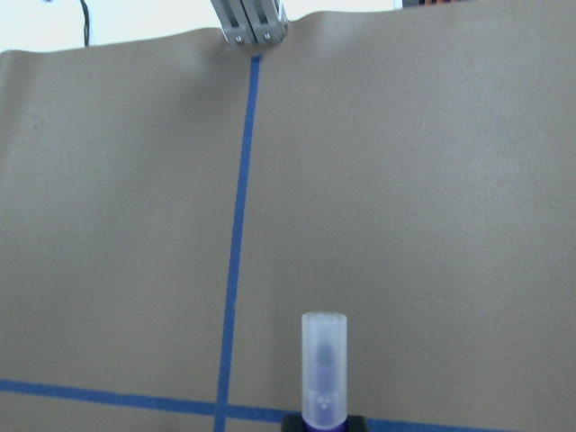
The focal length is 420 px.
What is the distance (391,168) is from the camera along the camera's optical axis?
38.4 centimetres

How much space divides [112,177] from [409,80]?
32.7cm

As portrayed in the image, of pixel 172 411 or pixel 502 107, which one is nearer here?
pixel 172 411

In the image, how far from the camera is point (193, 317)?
0.376 meters

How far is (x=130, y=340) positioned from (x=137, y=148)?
205mm

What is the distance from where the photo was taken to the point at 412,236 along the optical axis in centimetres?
35.8

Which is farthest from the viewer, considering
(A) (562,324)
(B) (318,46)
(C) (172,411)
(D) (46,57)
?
(D) (46,57)

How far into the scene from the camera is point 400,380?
32.0cm

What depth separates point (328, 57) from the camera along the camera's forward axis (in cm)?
44.3

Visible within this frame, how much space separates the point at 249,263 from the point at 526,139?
0.270 meters

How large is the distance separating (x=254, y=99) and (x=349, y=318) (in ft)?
0.816

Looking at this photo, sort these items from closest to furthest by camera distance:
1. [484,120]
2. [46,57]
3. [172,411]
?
[172,411] < [484,120] < [46,57]

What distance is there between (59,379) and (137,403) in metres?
0.085

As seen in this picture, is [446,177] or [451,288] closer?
[451,288]

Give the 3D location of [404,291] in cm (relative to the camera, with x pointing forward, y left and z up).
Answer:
(34.3, -9.6, -6.3)

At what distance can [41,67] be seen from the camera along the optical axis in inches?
21.40

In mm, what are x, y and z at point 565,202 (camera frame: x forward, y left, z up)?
(340, -228, 10)

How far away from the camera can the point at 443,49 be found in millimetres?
416

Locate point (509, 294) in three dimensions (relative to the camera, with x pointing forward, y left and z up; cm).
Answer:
(32.5, -17.4, -6.3)

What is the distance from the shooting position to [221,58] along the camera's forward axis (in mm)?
475

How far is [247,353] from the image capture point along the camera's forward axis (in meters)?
0.354

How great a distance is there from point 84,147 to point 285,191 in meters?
0.252

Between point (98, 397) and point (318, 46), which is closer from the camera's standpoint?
point (98, 397)
